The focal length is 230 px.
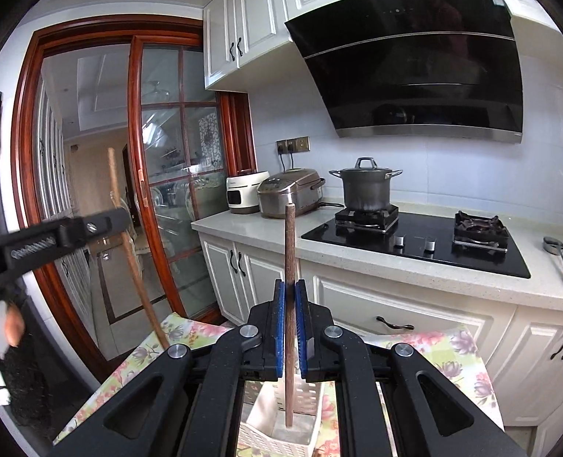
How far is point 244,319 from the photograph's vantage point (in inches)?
50.11

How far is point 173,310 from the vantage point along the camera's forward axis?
1.39 meters

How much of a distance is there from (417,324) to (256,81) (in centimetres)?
152.1

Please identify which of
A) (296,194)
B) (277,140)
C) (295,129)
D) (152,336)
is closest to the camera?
(152,336)

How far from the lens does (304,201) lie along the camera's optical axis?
43.62 inches

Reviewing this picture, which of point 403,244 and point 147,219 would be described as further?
point 147,219

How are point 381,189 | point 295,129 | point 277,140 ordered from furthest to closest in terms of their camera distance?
point 277,140 > point 295,129 > point 381,189

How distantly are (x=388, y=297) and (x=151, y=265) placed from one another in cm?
304.1

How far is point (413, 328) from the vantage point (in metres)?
0.56

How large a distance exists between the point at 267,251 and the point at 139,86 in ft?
4.09

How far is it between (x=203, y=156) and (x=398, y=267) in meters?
1.41

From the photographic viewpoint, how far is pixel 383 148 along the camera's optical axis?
998 mm

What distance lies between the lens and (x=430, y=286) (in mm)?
473

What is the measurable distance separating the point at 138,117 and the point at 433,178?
5.291ft

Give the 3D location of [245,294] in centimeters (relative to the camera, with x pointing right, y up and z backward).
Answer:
(-19.4, -35.1, -116.1)

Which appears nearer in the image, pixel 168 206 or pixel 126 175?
pixel 168 206

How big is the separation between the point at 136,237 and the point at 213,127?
6.059 feet

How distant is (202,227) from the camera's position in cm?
121.1

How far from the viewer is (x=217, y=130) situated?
59.98 inches

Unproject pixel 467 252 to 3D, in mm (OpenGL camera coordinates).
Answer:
(566, -72, -516)

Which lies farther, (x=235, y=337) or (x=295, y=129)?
(x=295, y=129)

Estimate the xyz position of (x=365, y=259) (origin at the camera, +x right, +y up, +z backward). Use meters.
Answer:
(0.236, -0.087, -0.606)

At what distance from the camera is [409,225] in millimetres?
793
